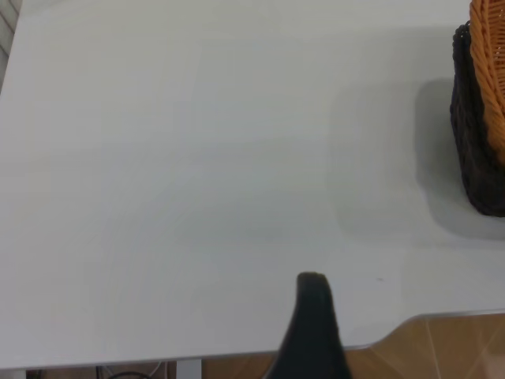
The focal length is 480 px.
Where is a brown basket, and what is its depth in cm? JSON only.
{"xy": [483, 174], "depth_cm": 42.9}
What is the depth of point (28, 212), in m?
0.523
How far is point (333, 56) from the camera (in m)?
0.611
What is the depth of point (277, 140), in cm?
55.8
